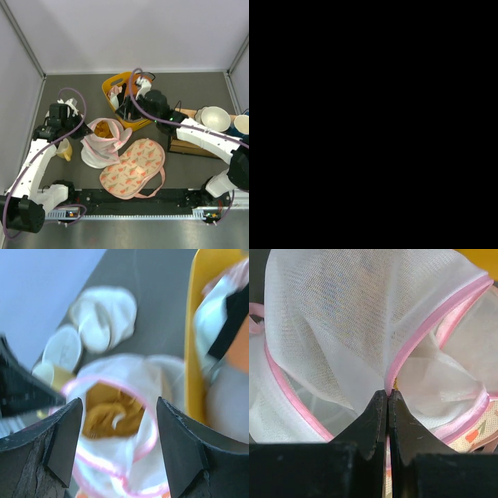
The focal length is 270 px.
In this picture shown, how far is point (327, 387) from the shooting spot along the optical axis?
0.590ft

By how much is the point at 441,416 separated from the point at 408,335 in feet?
0.296

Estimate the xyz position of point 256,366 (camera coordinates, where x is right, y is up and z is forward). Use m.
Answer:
(-0.084, 0.005, 0.198)

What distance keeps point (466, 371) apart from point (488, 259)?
0.102 m

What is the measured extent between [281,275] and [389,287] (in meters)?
0.074

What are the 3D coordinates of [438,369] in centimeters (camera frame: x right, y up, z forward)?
(5.6, 0.4, 23.2)

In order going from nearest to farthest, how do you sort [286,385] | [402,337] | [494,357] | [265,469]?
[265,469] → [402,337] → [286,385] → [494,357]

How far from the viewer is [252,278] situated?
0.244 meters

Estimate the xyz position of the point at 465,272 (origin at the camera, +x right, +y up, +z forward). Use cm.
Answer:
(4.9, 5.4, 14.0)

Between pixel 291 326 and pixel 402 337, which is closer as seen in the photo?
pixel 402 337

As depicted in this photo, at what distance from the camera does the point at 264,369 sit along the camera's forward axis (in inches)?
7.66

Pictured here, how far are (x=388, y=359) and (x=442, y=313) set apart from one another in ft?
0.119

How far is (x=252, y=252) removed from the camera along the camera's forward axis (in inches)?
9.36

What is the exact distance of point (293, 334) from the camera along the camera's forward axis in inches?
7.07

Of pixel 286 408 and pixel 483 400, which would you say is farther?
pixel 483 400

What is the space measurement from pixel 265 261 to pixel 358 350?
0.153 metres

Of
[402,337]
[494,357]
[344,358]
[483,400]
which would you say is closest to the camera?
[402,337]

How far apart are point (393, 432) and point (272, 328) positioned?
12.7cm

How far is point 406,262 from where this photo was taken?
14.9 centimetres

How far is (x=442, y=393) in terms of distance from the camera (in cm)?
21.7

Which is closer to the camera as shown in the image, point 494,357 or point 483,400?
point 483,400

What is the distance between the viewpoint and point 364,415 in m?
0.105

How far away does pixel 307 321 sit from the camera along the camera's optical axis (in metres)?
0.169
